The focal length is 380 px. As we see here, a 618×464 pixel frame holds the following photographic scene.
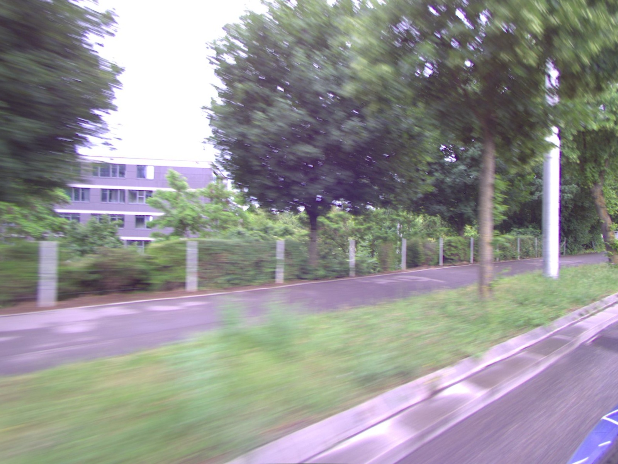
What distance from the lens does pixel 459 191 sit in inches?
686

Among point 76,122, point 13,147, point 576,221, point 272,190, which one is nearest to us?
point 13,147

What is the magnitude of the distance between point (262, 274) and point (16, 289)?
4.87 m

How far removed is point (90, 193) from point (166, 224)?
38.1m

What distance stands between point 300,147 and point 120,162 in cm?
5467

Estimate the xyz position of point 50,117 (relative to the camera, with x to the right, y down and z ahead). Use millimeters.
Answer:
(-4617, -1962, 6798)

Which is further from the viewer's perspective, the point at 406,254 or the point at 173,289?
the point at 406,254

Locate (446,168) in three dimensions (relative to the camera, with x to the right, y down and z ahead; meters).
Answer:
(6.48, -2.87, 18.05)

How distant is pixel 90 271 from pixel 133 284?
2.89ft

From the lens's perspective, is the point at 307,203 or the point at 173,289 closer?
the point at 173,289

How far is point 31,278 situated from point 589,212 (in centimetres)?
2894

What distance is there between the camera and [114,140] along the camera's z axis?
790 cm

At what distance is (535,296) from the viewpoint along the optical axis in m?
6.88

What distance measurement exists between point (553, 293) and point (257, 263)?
6383 mm

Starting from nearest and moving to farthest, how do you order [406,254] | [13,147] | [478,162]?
[13,147] < [406,254] < [478,162]

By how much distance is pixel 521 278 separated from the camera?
33.9ft

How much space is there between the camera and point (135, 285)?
8541 millimetres

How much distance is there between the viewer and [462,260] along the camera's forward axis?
16.2 metres

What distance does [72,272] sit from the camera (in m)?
8.07

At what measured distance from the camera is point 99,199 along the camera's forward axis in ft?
184

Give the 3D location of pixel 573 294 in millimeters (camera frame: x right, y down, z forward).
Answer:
(5124, 1167, 7471)

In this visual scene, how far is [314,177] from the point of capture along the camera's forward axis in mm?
10770

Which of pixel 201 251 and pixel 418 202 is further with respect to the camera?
pixel 418 202
